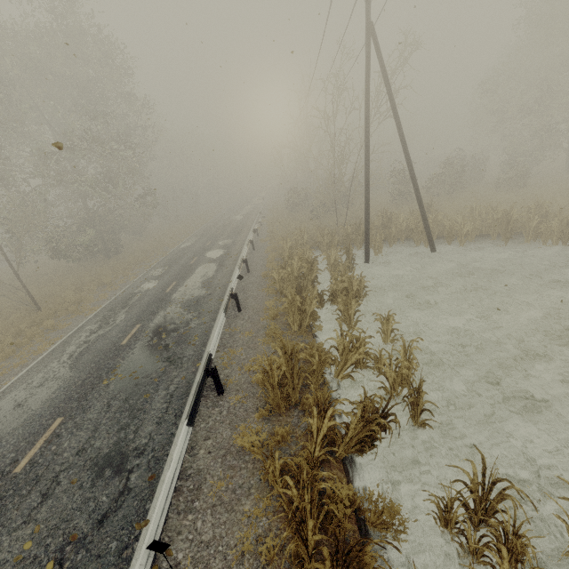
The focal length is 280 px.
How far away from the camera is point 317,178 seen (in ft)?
71.9

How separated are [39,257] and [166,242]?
59.0ft

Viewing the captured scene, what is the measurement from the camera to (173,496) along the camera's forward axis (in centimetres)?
561

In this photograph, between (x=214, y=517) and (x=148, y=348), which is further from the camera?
(x=148, y=348)

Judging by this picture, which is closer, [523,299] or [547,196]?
[523,299]

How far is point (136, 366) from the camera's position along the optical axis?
9602 millimetres

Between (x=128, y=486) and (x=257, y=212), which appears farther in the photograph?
(x=257, y=212)

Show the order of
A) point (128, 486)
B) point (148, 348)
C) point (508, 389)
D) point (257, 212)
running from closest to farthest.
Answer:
1. point (128, 486)
2. point (508, 389)
3. point (148, 348)
4. point (257, 212)

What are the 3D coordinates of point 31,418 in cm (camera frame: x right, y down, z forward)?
(-720, 381, 809)

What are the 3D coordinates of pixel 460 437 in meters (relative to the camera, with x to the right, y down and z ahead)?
(3.94, 3.44, 6.39)

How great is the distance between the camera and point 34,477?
6270 millimetres

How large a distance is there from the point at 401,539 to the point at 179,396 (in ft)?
19.9

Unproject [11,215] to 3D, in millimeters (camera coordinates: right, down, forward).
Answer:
(-20375, -5135, 21203)

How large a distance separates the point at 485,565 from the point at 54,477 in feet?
26.9

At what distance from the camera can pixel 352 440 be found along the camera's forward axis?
19.1ft

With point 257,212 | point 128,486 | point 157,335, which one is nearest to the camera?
point 128,486

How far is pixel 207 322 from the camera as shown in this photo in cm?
1191

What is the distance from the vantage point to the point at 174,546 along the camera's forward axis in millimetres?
4863

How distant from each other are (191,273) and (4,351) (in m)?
9.32

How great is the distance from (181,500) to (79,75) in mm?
28800

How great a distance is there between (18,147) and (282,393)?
28549mm
